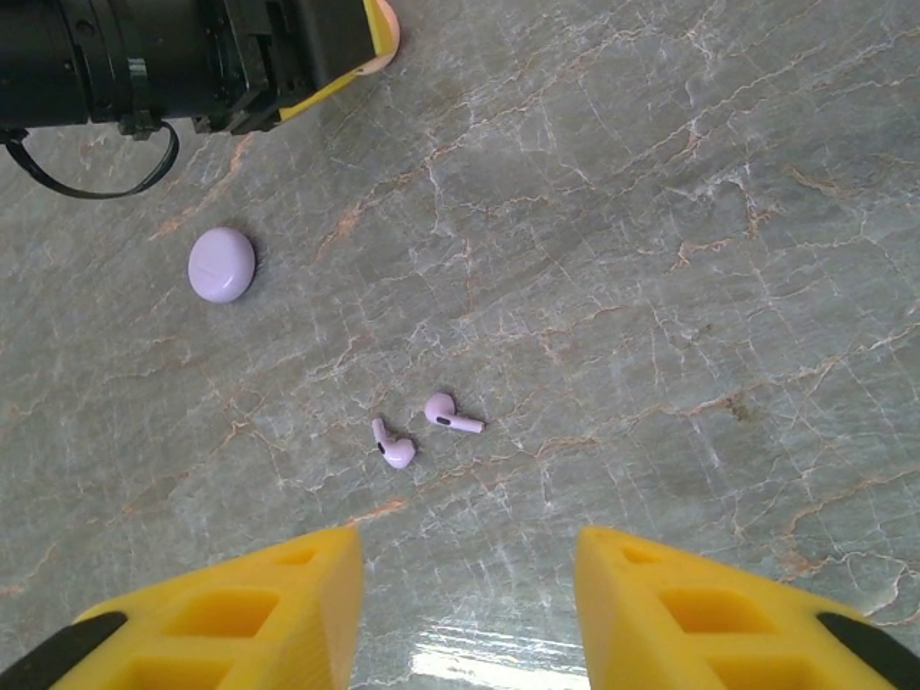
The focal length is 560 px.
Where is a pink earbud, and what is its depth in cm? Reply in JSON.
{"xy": [439, 408], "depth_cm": 29.0}
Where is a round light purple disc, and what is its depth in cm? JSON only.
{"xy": [222, 262], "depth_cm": 35.7}
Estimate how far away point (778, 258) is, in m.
0.237
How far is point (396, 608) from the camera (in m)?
0.303
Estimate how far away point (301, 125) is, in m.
0.364
